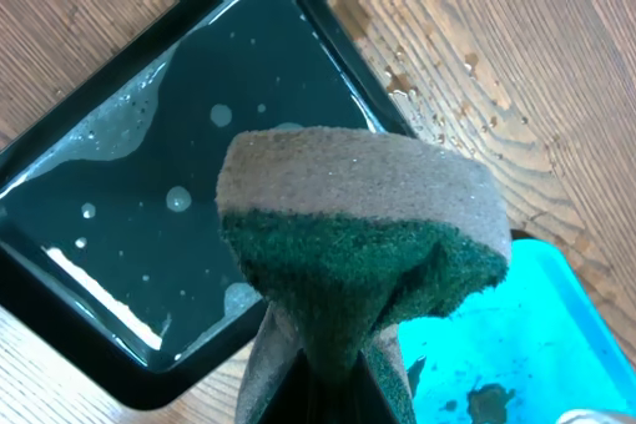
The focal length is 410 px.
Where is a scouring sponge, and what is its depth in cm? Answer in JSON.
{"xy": [367, 231], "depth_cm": 6.7}
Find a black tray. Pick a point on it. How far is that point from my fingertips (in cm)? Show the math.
Where the fingertips would meet: at (324, 368), depth ≈ 9.5 cm
Black tray: at (61, 230), depth ≈ 27.3 cm
Forward = object depth − fingertip depth = 27.3 − 9.5 = 17.8 cm
Right of the fingertips ≈ -18.0 cm
Down from the fingertips ≈ -3.1 cm
Distance = √(forward² + right² + down²) = √(17.8² + (-18.0)² + (-3.1)²) = 25.5 cm
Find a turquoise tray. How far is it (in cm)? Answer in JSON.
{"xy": [519, 361], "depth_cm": 36.3}
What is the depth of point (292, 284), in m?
0.07
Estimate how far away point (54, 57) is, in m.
0.25
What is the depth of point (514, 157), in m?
0.32
